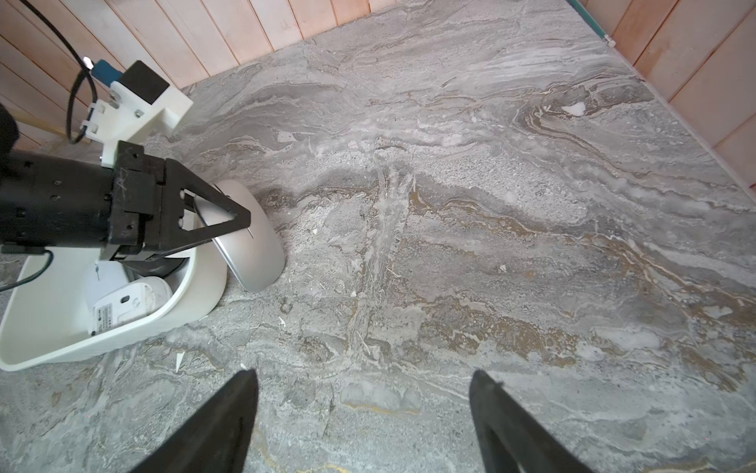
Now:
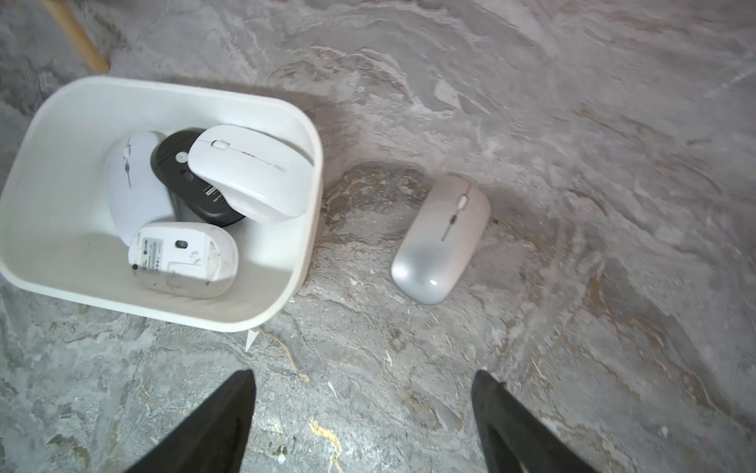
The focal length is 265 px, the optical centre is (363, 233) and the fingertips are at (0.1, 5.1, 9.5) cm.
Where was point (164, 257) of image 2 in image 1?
[114, 314]
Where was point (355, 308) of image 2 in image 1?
[251, 298]
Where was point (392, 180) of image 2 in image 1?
[261, 202]
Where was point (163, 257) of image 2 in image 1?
[113, 315]
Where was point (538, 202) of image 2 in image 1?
[359, 166]
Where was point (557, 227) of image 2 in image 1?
[376, 174]
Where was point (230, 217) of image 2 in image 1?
[169, 267]
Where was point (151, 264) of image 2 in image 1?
[105, 325]
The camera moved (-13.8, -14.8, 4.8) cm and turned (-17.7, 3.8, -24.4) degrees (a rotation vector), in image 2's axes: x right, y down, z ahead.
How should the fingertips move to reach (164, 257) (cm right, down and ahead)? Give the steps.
Match in image 1: (114, 314)
Lens distortion: small
Corrected for the turn = (114, 314) rotated by (17.7, -3.8, 24.4) degrees = (80, 113)
Disparity in y = 113 - 257 = -144 px
Pixels from centre = 113 - 233 = -120 px
Depth = (focal length × move down - pixels from centre × move ahead) / disparity = (265 × (-14.8) - (-120) × 4.8) / (-144) = (-3922 - (-576)) / (-144) = -3346 / (-144) = 23.2 cm
Right of the camera = (x - centre x) × depth / focal length = (164 - 363) × 23.2 / 265 = -17.4 cm
Down from the camera = (y - centre y) × depth / focal length = (257 - 233) × 23.2 / 265 = 2.1 cm
From the fingertips = (right, down, depth) - fingertips = (-17.4, 2.1, 23.2) - (0.1, 5.1, 9.5) = (-17.5, -3.0, 13.7) cm
Between the fingers? no
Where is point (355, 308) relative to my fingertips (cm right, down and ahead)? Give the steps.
Match in image 1: (251, 298)
Lens distortion: small
Corrected for the turn = (251, 298) rotated by (17.7, -3.8, 24.4) degrees = (230, 161)
Disparity in y = 161 - 308 = -147 px
Pixels from centre = 161 - 233 = -72 px
Depth = (focal length × move down - pixels from centre × move ahead) / disparity = (265 × (-14.8) - (-72) × 4.8) / (-147) = (-3922 - (-345.6)) / (-147) = -3576.4 / (-147) = 24.3 cm
Right of the camera ≈ -0.7 cm
Down from the camera ≈ 6.5 cm
From the fingertips = (right, down, depth) - fingertips = (-0.7, 6.5, 24.3) - (0.1, 5.1, 9.5) = (-0.8, 1.4, 14.8) cm
Between the fingers? no
